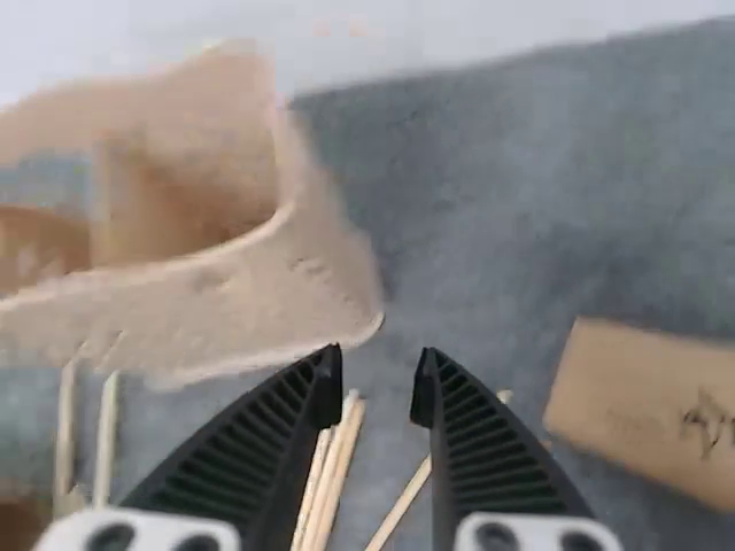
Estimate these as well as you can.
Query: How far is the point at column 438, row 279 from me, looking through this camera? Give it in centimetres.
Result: 28.5 cm.
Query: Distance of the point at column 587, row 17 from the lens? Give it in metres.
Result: 0.300 m.
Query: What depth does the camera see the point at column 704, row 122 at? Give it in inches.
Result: 10.8 in.
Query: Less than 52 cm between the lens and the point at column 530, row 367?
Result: Yes.
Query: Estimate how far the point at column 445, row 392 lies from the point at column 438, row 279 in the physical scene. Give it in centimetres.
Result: 17.4 cm.
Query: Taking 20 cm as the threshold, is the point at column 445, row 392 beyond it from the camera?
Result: No.
